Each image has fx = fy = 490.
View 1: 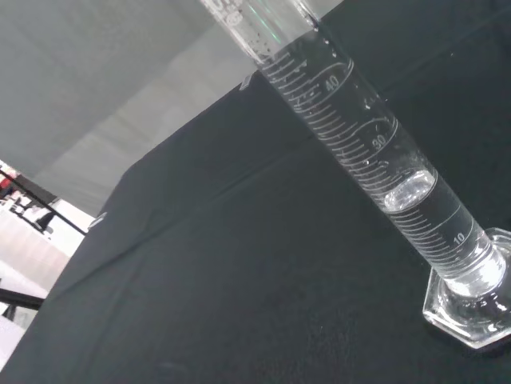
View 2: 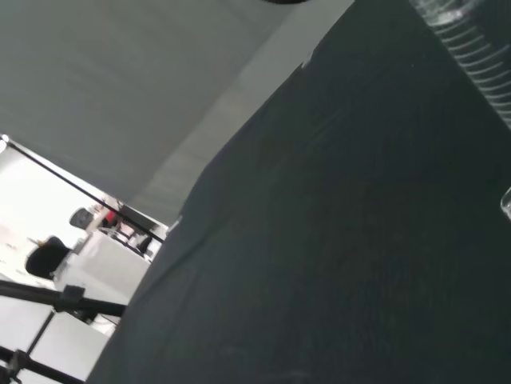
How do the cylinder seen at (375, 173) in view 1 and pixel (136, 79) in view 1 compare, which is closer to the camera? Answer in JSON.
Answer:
{"result": "cylinder seen at (375, 173) in view 1"}
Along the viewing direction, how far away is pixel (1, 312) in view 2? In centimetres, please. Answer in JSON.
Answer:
{"result_cm": 210.2}
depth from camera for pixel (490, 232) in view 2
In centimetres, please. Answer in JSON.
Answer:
{"result_cm": 18.9}
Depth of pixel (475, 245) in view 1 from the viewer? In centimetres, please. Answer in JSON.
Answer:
{"result_cm": 20.3}
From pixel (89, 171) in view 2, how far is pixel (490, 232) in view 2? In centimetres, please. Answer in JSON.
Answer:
{"result_cm": 233.3}
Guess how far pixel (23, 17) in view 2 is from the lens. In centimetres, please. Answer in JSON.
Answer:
{"result_cm": 179.5}
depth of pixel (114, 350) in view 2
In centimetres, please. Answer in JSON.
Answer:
{"result_cm": 61.4}
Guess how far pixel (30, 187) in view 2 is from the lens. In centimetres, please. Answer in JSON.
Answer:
{"result_cm": 830.2}
